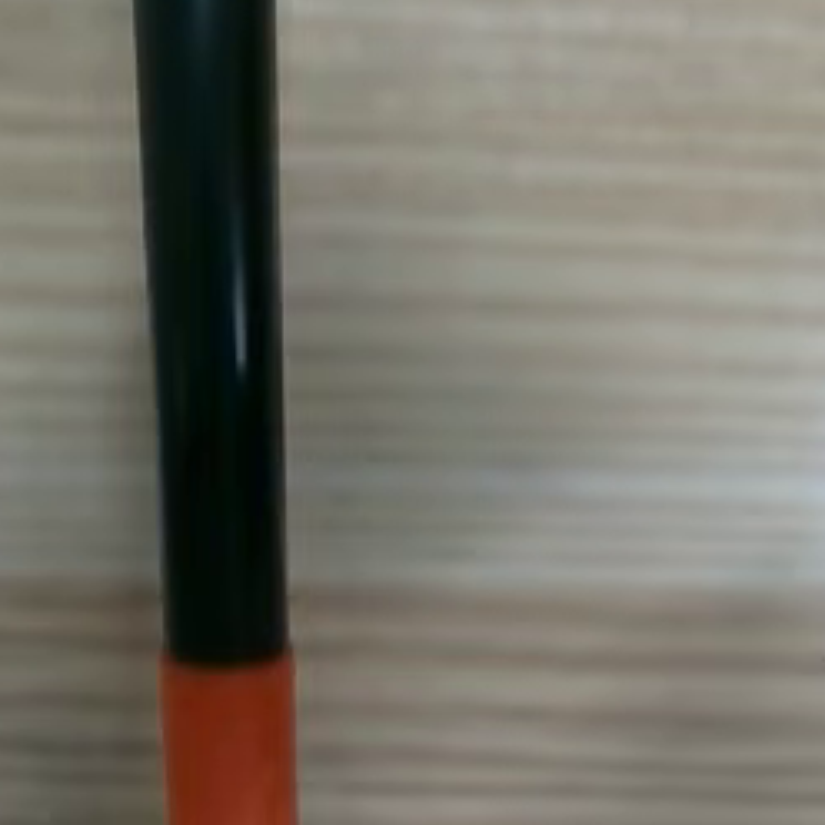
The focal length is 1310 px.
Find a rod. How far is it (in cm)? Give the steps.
Location: (201, 271)
Edges: (163, 570), (283, 567)
Apparent size = √((283 − 163)² + (570 − 567)²) = 120 px
Actual size ≈ 1.1 cm
Distance from the camera = focal length × actual size ÷ apparent size = 1310 × 1.1 ÷ 120 = 12.0 cm
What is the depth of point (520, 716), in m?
0.159
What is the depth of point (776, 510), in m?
0.152
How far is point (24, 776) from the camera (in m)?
0.154
